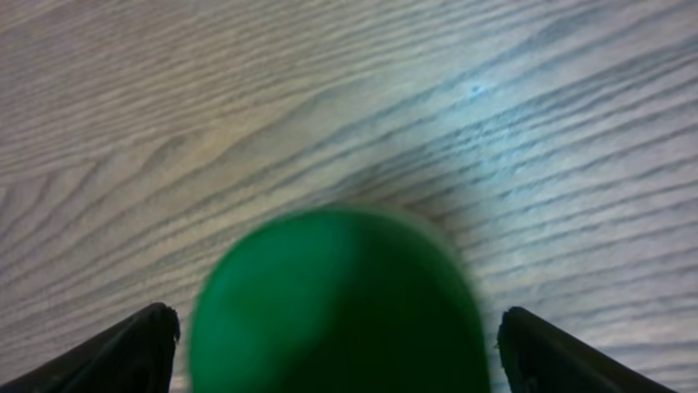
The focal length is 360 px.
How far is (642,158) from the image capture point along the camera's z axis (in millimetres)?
132

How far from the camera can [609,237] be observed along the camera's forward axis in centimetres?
13.4

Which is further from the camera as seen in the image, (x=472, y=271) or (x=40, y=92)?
(x=40, y=92)

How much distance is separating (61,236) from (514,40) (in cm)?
24.6

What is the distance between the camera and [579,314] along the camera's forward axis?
13.7 cm

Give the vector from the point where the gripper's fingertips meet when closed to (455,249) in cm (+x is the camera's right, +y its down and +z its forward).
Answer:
(4.6, -1.2, 5.2)

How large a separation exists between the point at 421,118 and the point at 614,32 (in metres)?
0.079

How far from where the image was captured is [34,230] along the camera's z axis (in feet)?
0.648

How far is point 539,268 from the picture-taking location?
0.140m

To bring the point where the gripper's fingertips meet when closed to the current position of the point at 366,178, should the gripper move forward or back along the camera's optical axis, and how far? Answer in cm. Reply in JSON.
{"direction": "forward", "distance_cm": 6.1}

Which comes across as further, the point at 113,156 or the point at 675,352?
the point at 113,156

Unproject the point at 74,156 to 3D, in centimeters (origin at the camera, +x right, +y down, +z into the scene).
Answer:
(-14.9, -2.1, 19.2)

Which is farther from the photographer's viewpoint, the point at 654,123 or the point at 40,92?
the point at 40,92

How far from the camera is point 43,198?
0.197m

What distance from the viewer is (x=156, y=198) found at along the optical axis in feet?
0.590

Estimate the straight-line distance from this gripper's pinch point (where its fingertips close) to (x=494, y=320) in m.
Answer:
0.079

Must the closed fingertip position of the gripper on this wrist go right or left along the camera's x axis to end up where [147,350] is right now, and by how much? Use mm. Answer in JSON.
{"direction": "left", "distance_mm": 46}

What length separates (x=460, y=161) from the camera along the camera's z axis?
0.482 feet

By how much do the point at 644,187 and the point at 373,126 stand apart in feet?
0.350

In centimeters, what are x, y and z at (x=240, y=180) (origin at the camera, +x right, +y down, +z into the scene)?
(-5.0, -0.7, 16.9)

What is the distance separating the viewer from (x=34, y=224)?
198mm

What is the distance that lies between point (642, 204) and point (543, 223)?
0.116ft

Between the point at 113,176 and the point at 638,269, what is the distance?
0.796 ft

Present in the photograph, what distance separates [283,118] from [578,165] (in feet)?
0.412

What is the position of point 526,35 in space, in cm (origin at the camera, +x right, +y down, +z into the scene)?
(7.3, -6.4, 14.2)
